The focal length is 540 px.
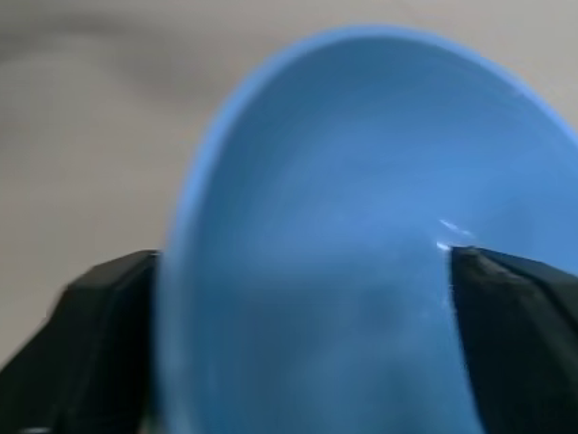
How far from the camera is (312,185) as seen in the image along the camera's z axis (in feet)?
0.403

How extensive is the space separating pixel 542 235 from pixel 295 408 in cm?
7.6

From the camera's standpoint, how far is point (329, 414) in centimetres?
11.6

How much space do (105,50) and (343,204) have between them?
0.567 ft

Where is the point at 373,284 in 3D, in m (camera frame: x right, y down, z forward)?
(0.021, 0.016, 0.133)

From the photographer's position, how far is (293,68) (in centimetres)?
10.1

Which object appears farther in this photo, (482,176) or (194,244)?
(482,176)

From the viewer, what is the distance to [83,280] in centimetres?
7.3

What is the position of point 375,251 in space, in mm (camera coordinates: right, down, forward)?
(21, 9, 134)

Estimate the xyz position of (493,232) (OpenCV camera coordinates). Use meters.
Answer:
(0.052, 0.004, 0.140)

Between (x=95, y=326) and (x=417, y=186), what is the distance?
93 mm

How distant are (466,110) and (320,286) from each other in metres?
0.055

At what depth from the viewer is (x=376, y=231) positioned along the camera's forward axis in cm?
13.4

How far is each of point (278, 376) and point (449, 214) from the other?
0.199ft

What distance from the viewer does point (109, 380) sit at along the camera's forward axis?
0.066m

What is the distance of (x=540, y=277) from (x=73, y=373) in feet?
0.207

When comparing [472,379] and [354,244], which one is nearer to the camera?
[472,379]

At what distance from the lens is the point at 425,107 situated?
128 millimetres

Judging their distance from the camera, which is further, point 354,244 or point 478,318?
point 354,244

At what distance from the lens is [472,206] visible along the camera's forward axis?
0.140 meters

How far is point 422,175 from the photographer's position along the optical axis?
0.447ft
